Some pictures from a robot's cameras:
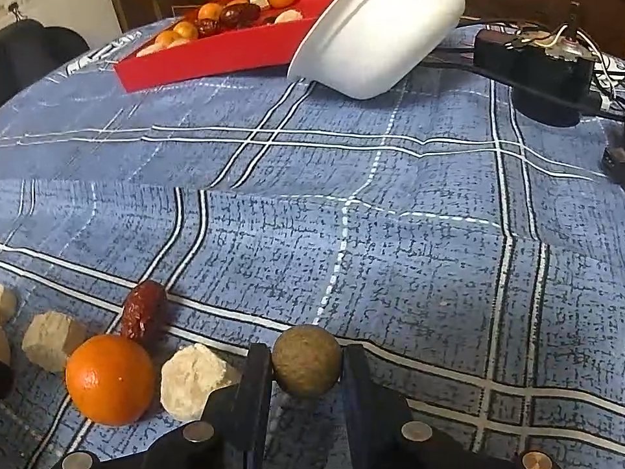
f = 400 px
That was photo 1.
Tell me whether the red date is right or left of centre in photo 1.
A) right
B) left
B
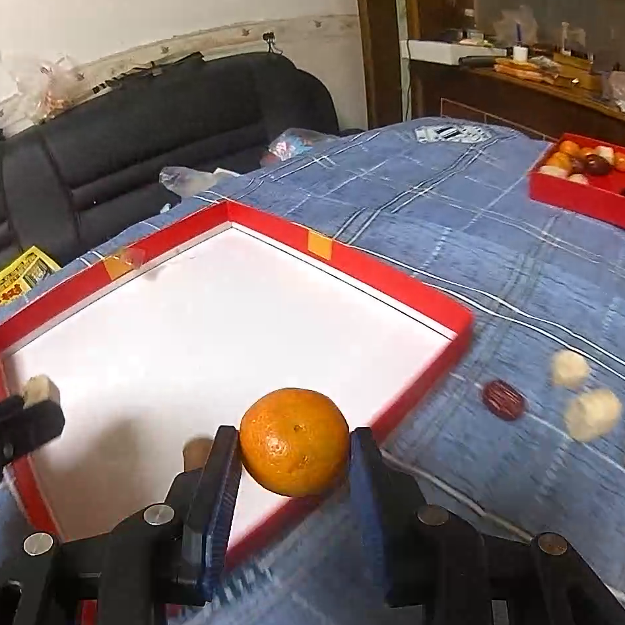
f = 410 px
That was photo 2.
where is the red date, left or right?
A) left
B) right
B
